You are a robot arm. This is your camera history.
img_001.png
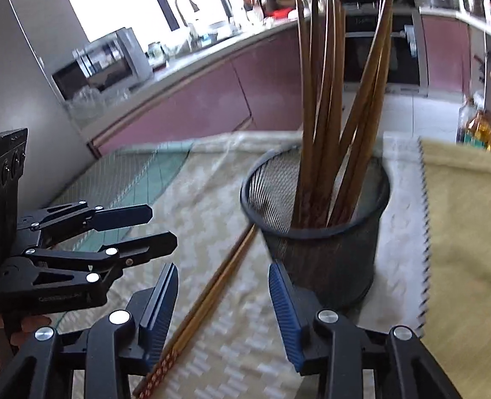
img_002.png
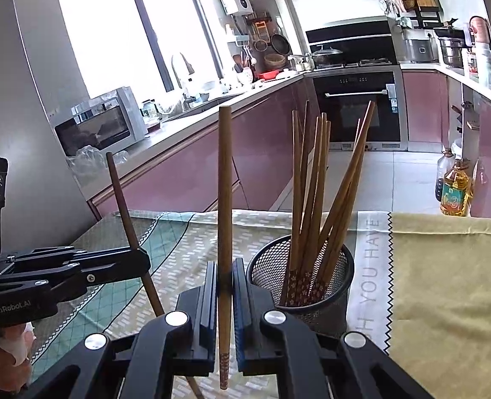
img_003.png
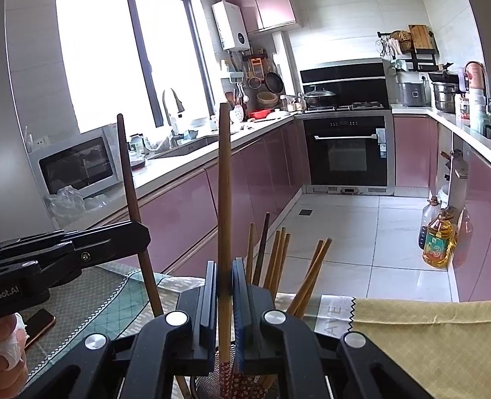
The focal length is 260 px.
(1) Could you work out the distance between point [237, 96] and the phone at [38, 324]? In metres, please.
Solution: roughly 2.32 metres
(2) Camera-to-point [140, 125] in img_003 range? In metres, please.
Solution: roughly 1.64 metres
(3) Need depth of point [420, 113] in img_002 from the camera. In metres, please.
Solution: roughly 1.77 metres
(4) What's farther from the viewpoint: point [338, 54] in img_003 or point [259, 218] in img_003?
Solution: point [338, 54] in img_003
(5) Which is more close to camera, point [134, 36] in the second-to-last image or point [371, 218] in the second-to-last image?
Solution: point [371, 218] in the second-to-last image
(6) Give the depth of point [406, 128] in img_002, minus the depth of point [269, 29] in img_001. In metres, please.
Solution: 0.64 metres
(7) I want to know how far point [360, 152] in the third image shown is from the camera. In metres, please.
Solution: roughly 2.10 metres
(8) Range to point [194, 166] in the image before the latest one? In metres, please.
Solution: roughly 1.05 metres
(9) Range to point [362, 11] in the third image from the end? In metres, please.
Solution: roughly 1.51 metres
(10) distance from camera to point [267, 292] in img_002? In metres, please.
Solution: roughly 0.10 metres
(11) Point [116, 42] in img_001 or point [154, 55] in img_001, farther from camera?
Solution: point [154, 55] in img_001
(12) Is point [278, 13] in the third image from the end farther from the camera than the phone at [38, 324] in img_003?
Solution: yes
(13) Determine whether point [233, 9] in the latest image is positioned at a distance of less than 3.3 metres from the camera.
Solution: yes
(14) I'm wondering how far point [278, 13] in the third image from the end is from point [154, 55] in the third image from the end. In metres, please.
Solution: roughly 1.28 metres
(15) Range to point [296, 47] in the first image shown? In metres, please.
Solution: roughly 1.57 metres
